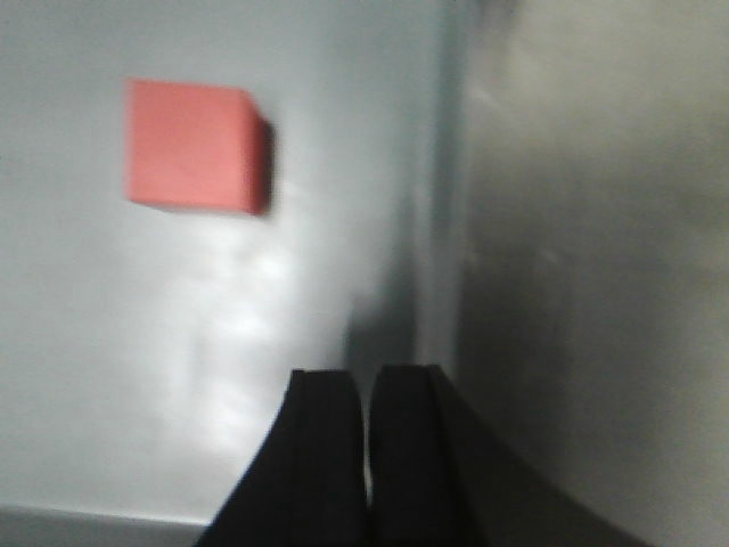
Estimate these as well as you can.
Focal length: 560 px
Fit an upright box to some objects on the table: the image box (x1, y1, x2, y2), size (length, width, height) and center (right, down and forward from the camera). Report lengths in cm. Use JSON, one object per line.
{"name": "red cube", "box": [126, 80, 269, 214], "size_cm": [3.7, 3.6, 3.6], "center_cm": [-5.1, -3.7, 18.0]}

